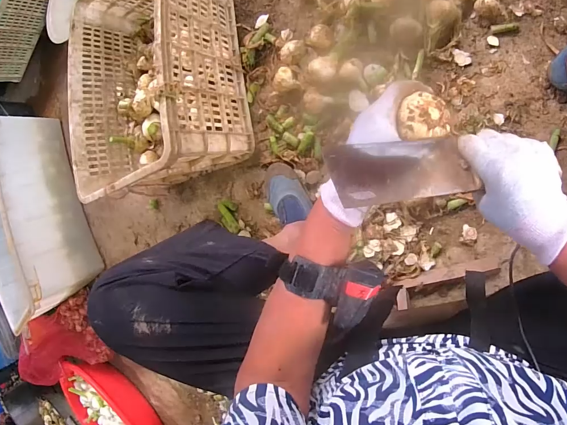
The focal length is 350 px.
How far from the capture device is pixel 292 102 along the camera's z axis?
0.730 meters

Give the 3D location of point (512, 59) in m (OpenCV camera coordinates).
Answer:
(0.423, -0.300, 0.519)

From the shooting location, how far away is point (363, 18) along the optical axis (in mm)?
609

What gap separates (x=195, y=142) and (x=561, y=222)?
0.559 metres

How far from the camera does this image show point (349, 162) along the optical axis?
0.900 feet

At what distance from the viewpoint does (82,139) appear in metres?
0.703

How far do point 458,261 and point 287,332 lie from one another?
453mm

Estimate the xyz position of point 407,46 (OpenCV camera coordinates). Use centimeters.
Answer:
(22.4, -32.2, 58.8)

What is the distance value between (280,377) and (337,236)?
159 mm

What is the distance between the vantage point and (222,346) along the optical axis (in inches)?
16.13

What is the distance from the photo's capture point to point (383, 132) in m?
0.304

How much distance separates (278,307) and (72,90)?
27.74 inches

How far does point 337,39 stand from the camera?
2.119ft

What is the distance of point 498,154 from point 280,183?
519mm

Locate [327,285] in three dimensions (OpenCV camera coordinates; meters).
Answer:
(0.041, 0.072, 0.338)

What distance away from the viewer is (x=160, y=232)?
975 mm

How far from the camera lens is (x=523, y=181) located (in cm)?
23.1
